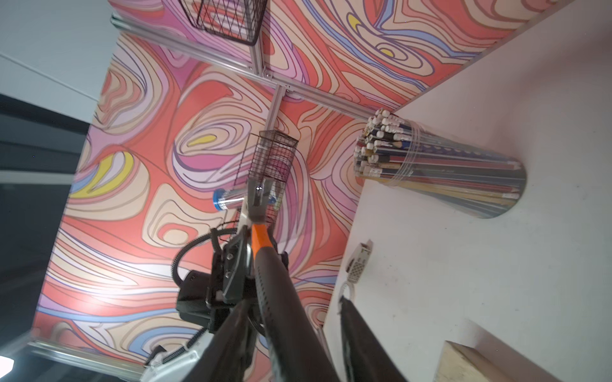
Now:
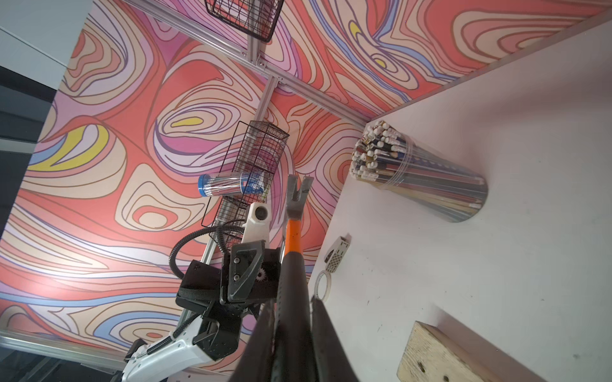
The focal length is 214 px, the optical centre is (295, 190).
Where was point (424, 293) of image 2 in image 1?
[456, 306]
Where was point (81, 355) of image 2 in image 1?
[118, 369]
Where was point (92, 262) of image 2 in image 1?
[124, 279]
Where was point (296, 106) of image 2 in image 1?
[306, 111]
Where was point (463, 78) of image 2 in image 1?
[485, 51]
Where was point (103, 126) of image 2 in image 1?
[128, 152]
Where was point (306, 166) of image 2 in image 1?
[321, 172]
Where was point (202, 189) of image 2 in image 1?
[217, 203]
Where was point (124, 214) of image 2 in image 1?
[149, 233]
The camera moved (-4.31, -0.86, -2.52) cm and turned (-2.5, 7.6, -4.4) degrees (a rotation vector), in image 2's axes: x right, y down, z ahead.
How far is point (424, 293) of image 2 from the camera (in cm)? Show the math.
In image 1: (456, 306)
Lens distortion: small, but non-square pixels can throw off triangulation
Estimated depth ~ 35.7 cm
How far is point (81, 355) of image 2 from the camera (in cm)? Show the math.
In image 1: (118, 369)
Lens distortion: small, but non-square pixels can throw off triangulation
Estimated depth ~ 62.7 cm
